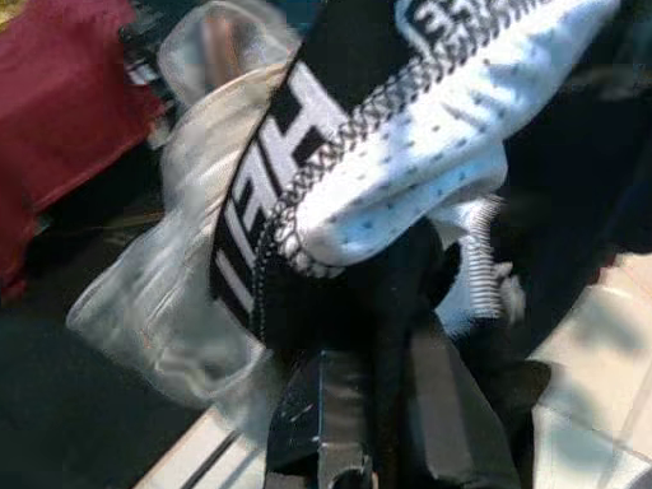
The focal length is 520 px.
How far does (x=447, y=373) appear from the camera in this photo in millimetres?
68

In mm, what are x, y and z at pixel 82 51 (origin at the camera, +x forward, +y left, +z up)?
(1065, 512, 404)

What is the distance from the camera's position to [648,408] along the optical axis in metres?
0.835

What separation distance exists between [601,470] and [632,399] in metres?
0.130

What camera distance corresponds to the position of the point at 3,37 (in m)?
1.039

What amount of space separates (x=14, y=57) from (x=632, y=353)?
4.181 ft

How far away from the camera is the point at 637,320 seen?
91.6 centimetres

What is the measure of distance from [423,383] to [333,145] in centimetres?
3.4

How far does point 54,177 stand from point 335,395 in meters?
1.128

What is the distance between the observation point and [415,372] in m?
0.068

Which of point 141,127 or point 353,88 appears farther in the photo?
point 141,127

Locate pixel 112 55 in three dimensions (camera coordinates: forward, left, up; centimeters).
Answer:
(106.8, 44.8, 39.7)

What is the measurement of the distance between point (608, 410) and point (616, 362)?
0.284ft

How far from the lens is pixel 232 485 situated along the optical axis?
0.811 meters

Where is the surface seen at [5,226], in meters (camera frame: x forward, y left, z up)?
(1.059, 0.672, 0.039)

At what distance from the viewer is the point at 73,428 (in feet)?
2.914

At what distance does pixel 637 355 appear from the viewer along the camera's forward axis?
0.878 meters

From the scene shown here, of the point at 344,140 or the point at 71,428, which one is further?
the point at 71,428

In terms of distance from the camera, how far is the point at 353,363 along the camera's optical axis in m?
0.071
